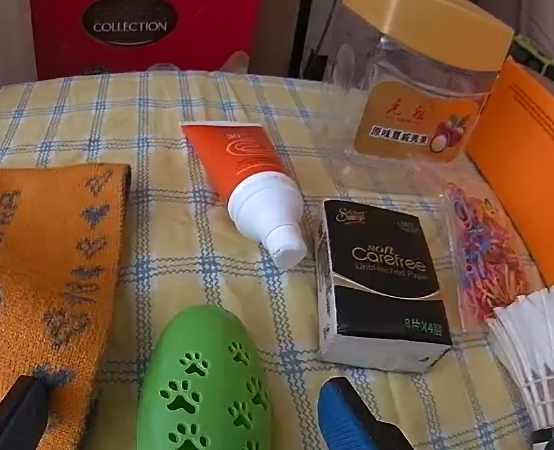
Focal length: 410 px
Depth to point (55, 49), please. Close to 441 mm.
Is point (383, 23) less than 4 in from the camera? No
